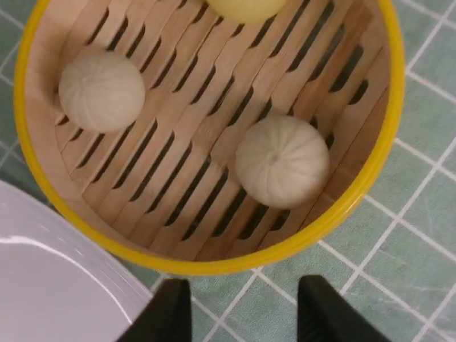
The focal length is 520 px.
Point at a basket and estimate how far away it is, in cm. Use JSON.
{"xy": [381, 138], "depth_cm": 26.5}
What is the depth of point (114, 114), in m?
0.314
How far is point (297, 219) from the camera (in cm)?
30.3
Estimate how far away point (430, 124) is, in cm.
32.3
